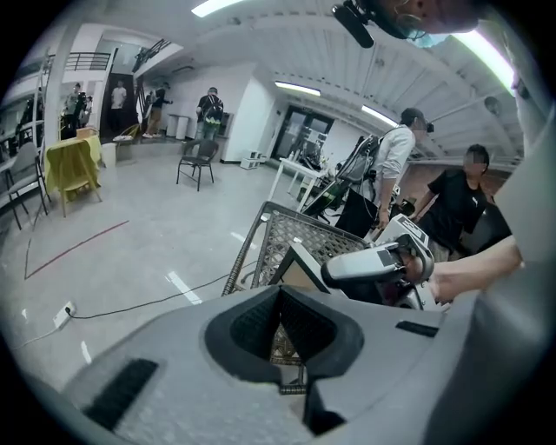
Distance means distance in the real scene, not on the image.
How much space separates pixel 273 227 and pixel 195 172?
250.1 centimetres

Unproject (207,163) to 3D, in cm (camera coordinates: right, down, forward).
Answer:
(-102.3, -83.6, 167.4)

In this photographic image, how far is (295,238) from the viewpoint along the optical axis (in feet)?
1.559

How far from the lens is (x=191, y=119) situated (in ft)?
9.878

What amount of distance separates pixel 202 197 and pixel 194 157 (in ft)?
2.280

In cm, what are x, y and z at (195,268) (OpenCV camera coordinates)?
(-60.8, 35.4, 85.0)

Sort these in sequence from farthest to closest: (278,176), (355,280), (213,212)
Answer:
(278,176)
(213,212)
(355,280)

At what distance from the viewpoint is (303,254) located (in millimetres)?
138

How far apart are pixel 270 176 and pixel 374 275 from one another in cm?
404.5

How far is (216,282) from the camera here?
0.842 meters

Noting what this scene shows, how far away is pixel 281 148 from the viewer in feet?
16.113

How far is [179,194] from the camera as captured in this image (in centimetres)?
147.6

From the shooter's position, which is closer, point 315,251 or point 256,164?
point 315,251

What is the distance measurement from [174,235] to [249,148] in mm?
3818

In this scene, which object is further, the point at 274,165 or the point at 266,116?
the point at 274,165

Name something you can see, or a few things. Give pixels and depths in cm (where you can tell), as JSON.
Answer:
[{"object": "yellow cloth", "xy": [75, 160]}, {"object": "dark chair", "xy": [199, 162], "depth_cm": 159.2}]

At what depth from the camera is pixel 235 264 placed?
276mm

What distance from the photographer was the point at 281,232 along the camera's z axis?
0.476m
